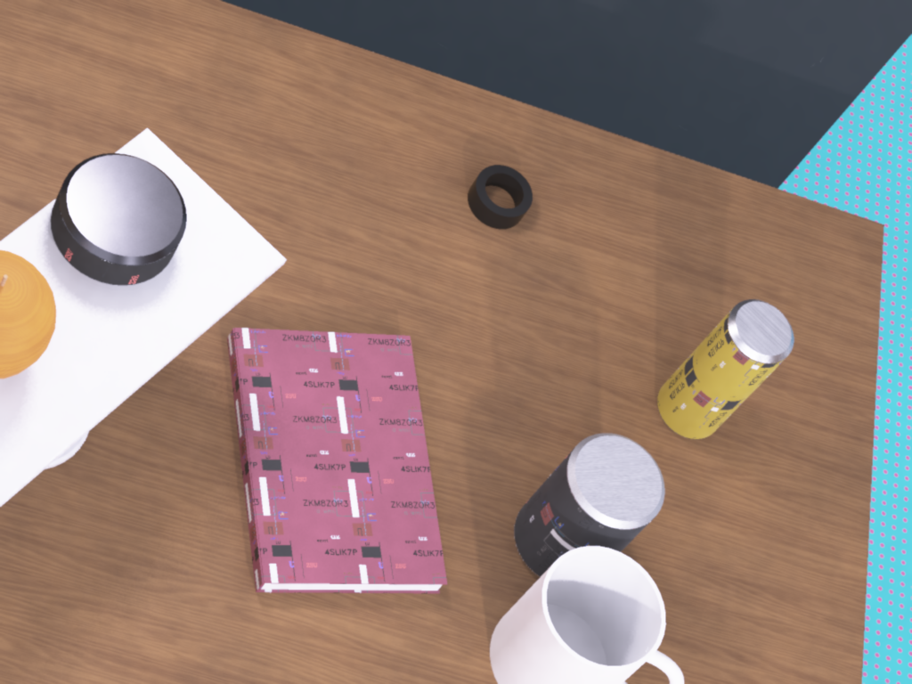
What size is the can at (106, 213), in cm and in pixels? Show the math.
Actual size ≈ 8.4 cm
Edge pixels: (60, 190), (176, 248)
Size in the image = √((176 - 60)² + (248 - 190)²) = 130 px
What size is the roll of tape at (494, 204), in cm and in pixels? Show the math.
Actual size ≈ 5.1 cm
Edge pixels: (482, 223), (517, 171)
Size in the image = √((517 - 482)² + (223 - 171)²) = 63 px
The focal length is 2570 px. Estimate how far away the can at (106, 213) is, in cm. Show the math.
Depth = focal length × actual size / size in the image = 2570 × 8.4 / 130 = 166.1 cm
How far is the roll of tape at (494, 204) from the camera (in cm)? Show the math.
Depth = focal length × actual size / size in the image = 2570 × 5.1 / 63 = 208.0 cm
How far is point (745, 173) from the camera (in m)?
2.443
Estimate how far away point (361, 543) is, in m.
1.805
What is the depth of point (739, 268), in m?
2.068
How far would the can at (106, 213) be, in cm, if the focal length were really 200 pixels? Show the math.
Depth = focal length × actual size / size in the image = 200 × 8.4 / 130 = 12.9 cm
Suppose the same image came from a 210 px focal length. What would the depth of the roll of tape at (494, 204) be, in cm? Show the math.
Depth = focal length × actual size / size in the image = 210 × 5.1 / 63 = 17.0 cm
